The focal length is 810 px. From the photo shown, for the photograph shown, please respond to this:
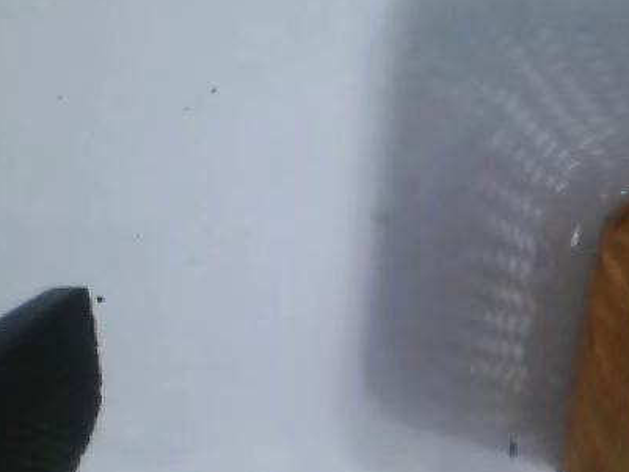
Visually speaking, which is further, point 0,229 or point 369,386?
point 369,386

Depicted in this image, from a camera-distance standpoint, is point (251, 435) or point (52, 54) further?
point (251, 435)

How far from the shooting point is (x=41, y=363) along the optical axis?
0.361ft

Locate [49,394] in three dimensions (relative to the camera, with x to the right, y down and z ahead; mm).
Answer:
(-35, 21, 113)

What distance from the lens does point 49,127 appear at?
253 millimetres

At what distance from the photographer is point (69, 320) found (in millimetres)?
118

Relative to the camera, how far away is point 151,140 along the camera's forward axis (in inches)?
10.17

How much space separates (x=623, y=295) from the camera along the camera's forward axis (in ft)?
0.83

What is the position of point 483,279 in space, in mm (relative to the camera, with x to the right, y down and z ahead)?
(61, 16, 291)

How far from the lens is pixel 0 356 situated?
100 millimetres

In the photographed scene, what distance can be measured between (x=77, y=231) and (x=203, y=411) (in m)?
0.08

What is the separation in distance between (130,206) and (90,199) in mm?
12

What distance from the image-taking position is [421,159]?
0.894ft

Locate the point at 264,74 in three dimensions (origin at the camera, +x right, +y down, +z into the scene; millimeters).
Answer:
(-16, -51, 256)

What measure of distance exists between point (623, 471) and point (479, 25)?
14.3 centimetres

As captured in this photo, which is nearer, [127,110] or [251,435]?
[127,110]

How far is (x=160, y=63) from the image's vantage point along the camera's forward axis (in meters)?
0.25

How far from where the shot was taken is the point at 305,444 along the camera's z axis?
0.30 metres

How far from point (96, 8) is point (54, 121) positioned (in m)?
0.04

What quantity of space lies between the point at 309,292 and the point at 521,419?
0.329 feet

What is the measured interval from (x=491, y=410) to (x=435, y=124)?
11.4 centimetres
